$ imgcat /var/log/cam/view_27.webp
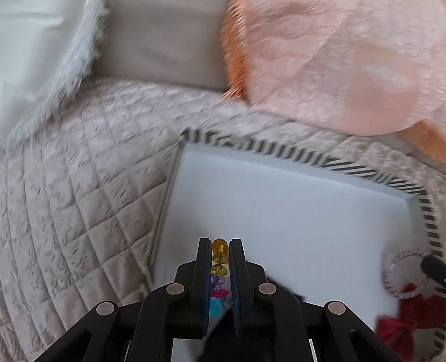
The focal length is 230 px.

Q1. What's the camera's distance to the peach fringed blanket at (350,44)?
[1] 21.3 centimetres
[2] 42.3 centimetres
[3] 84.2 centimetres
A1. 1

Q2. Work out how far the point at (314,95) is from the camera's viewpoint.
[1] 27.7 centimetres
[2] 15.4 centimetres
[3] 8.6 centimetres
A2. 1

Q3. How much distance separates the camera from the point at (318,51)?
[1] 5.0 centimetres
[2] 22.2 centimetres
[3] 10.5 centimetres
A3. 2

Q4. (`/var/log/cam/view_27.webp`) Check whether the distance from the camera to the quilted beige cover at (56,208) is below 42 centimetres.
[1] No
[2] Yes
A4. 2

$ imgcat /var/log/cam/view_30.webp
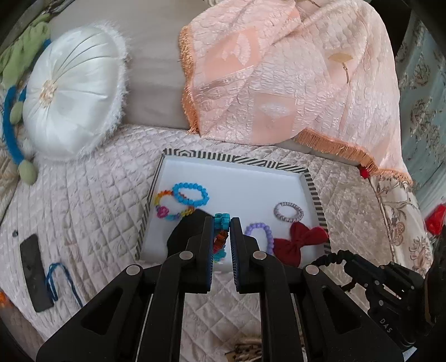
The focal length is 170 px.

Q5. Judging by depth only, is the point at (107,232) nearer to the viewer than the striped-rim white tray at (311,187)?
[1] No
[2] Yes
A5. 2

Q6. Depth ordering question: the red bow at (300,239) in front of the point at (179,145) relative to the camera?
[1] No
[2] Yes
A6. 2

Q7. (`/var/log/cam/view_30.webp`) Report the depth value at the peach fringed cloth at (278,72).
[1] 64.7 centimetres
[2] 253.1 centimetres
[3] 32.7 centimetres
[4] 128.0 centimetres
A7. 3

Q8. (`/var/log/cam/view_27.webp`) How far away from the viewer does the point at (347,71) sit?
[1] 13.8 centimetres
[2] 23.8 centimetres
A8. 2

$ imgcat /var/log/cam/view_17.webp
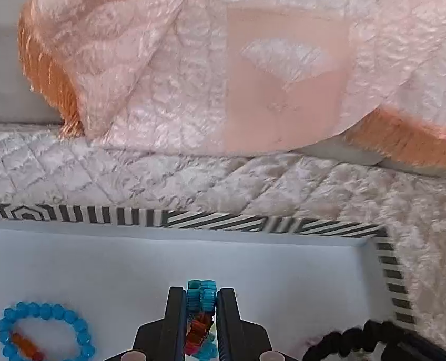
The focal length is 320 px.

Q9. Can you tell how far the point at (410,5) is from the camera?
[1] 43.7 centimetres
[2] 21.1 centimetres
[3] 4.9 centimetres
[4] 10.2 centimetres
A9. 2

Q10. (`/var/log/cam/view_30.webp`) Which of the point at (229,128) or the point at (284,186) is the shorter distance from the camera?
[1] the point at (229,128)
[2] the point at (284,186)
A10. 2

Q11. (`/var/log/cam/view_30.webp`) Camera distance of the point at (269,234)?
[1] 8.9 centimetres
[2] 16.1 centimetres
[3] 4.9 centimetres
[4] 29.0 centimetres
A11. 4

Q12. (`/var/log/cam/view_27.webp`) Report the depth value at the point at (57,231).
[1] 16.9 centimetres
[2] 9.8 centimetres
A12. 1

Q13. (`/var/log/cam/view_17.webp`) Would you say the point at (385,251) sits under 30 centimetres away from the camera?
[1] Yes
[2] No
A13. 1

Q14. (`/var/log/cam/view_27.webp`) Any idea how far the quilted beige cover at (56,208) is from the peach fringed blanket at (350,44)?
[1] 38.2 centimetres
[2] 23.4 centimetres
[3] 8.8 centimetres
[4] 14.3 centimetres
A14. 1

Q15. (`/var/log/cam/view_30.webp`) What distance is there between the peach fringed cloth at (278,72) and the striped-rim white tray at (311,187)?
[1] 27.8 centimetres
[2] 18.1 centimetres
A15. 1

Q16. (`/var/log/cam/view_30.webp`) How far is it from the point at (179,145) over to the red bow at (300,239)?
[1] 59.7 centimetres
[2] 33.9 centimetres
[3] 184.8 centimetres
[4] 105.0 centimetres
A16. 2

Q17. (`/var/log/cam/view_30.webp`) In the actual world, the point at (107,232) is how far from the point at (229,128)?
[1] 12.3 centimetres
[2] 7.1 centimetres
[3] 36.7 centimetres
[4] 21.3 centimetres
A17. 3

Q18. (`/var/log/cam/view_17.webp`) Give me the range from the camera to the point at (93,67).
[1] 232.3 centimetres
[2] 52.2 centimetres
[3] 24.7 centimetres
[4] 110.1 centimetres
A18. 3

